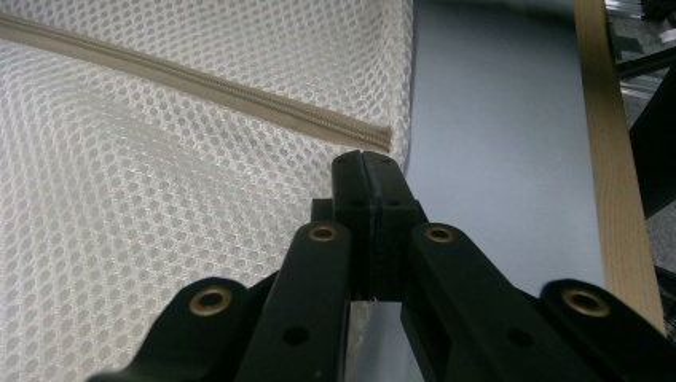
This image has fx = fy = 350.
Let me know the depth of the spot at (412,118). Answer in a sentence.
The spot at (412,118) lies at roughly 133 millimetres from the camera.
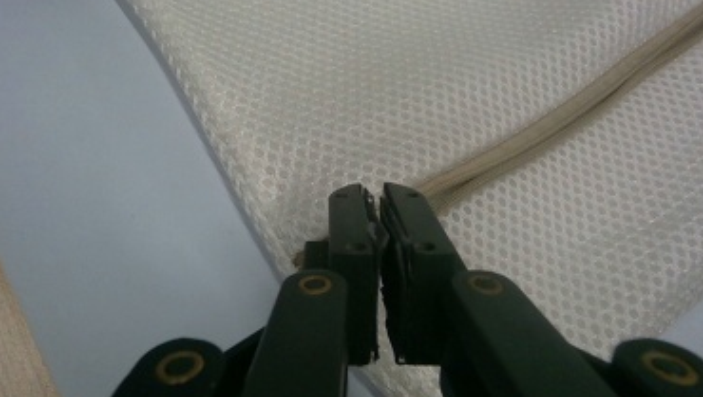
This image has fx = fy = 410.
Let me know the depth of the spot at (415,320). Answer in a sentence.
The spot at (415,320) lies at roughly 72 millimetres from the camera.
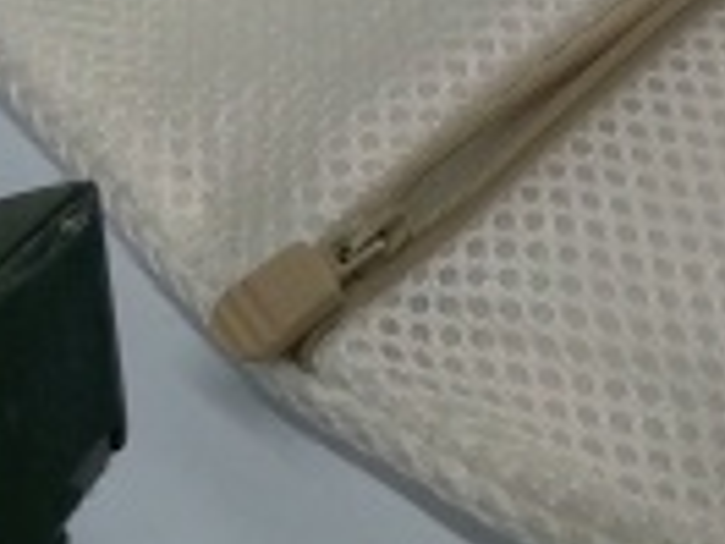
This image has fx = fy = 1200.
Let me know the depth of the spot at (183,239). Answer in a sentence.
The spot at (183,239) lies at roughly 172 millimetres from the camera.
